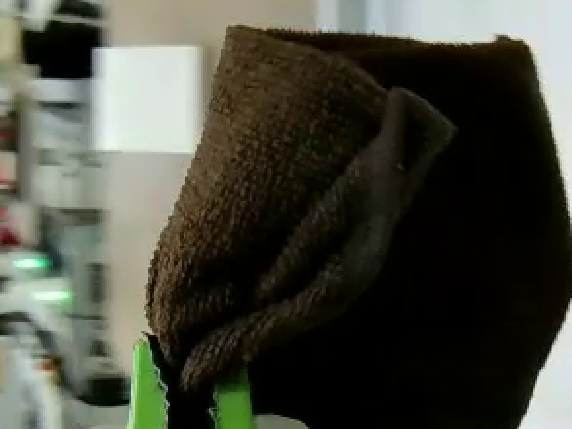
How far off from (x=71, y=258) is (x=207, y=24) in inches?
71.89

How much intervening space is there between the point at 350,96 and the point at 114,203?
0.99 metres

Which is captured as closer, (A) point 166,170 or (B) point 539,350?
(B) point 539,350

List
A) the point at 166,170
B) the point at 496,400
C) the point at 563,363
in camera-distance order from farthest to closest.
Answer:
the point at 166,170, the point at 563,363, the point at 496,400

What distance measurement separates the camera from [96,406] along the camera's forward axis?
2.40 metres

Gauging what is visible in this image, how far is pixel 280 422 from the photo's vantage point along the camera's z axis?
118 millimetres

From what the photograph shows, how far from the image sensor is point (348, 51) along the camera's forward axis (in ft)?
0.44

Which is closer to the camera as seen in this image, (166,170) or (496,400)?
(496,400)

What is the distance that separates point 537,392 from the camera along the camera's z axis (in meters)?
0.30

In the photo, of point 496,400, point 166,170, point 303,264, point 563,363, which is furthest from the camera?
point 166,170

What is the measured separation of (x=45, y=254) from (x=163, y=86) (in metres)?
2.09

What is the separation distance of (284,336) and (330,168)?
3.0cm

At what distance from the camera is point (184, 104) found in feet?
2.25

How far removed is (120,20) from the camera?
3.306 feet

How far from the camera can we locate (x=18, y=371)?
10.548 feet

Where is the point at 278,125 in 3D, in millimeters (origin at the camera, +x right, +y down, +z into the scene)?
(-1, -15, 124)

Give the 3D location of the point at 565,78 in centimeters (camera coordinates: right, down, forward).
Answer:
(12.1, -5.5, 28.7)

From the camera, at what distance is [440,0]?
0.36 meters

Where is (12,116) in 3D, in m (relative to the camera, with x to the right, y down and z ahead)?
(-0.899, -0.324, 2.224)

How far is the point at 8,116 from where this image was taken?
221.8 centimetres

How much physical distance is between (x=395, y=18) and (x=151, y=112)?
0.36 m

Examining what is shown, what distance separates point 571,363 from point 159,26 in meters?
0.67
